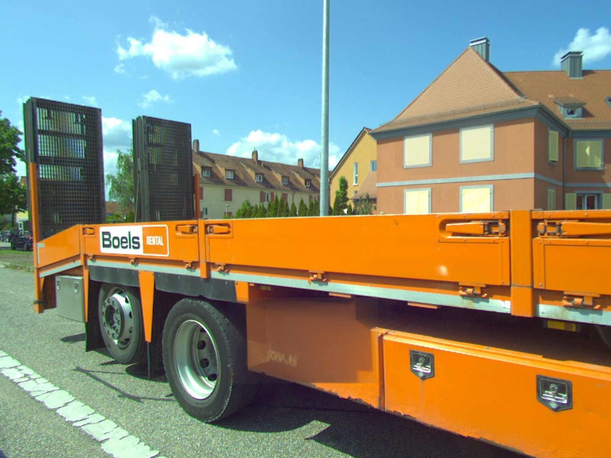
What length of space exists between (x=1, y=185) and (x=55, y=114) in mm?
67433

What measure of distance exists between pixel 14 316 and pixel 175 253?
5739 mm

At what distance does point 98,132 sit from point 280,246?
4.76m

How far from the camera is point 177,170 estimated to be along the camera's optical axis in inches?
280

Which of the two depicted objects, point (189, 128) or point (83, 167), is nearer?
point (83, 167)

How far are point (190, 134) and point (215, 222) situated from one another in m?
4.74

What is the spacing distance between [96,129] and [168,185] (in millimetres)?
1369

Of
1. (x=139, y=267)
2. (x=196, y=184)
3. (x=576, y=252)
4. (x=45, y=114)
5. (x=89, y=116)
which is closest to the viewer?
(x=576, y=252)

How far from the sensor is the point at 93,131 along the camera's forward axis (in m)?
6.08

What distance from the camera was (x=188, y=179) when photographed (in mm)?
7227

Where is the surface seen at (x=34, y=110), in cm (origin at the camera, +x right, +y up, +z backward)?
(-355, 151, -548)

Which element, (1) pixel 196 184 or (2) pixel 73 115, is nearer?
(2) pixel 73 115

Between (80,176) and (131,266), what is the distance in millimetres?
2716

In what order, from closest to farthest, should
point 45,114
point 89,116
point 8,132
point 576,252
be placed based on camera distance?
1. point 576,252
2. point 45,114
3. point 89,116
4. point 8,132

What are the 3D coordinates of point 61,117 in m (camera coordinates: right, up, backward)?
(-3.37, 1.50, -5.82)

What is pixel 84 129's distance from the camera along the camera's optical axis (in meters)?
6.04

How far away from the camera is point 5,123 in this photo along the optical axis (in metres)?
32.2

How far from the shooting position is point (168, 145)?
6979 millimetres

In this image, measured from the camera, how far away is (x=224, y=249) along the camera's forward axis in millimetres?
2865

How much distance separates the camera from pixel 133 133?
6798 mm

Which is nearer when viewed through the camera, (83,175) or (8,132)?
(83,175)

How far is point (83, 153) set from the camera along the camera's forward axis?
6043 millimetres

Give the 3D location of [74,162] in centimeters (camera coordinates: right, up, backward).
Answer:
(-323, 90, -588)
